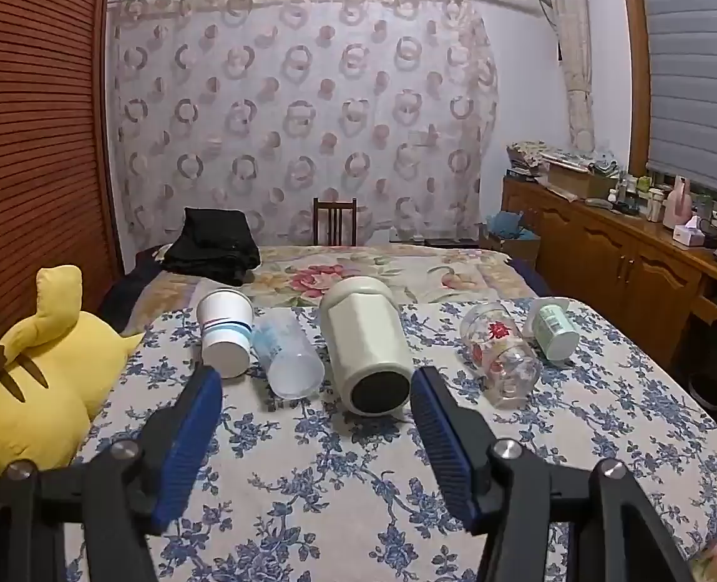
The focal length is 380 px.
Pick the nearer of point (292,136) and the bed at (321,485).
The bed at (321,485).

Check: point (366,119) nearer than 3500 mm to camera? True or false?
True.

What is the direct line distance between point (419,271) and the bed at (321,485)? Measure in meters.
1.173 m.

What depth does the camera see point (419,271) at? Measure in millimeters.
1395 mm.

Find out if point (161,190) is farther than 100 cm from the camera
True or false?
True.

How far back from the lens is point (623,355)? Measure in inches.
17.2 in.

